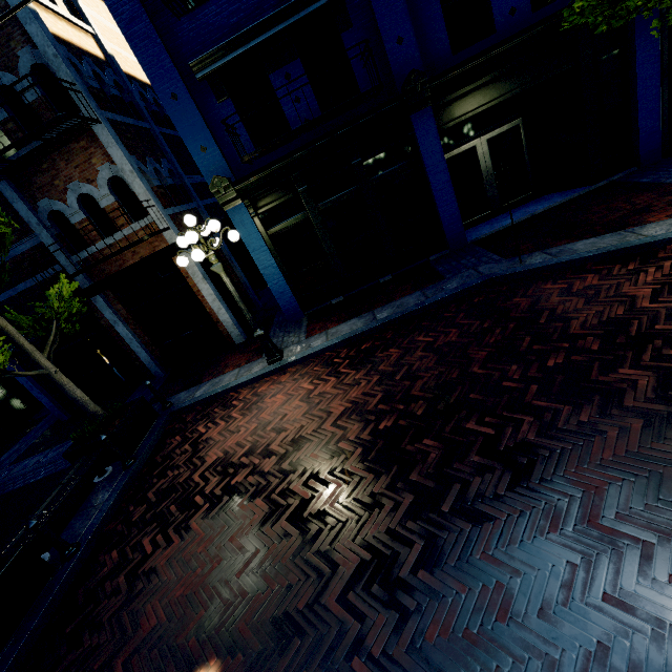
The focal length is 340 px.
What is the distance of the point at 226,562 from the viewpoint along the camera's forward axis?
13.6 feet

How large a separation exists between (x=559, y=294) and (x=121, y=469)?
9084 millimetres

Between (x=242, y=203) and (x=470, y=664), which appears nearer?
(x=470, y=664)

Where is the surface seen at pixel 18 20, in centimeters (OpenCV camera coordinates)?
(-681, -676, 720)

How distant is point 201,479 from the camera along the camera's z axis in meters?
5.77

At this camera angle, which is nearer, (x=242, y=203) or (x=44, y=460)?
(x=242, y=203)

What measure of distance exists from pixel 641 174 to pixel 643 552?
944 centimetres

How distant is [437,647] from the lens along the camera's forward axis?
2.66 m

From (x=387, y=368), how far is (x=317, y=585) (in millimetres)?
3552

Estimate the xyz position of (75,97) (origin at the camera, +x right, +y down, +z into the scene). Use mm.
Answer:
(-5973, -5468, 7691)

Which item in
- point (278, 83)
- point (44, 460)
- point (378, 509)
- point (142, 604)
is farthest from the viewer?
point (44, 460)

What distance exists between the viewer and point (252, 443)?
19.7 ft

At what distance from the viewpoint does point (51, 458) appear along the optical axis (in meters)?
9.09

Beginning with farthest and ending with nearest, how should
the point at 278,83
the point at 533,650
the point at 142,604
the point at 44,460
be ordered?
the point at 44,460 > the point at 278,83 > the point at 142,604 > the point at 533,650

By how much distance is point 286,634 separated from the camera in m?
3.20

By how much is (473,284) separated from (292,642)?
6563 millimetres

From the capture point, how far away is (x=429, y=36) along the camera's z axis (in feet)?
24.5

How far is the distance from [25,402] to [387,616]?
17202 mm

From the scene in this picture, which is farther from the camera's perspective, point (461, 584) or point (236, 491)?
point (236, 491)

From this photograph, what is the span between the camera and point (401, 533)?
353 cm

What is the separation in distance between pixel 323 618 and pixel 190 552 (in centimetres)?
230

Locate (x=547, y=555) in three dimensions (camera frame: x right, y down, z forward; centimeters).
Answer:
(179, 186, 285)

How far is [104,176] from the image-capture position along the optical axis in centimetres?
855
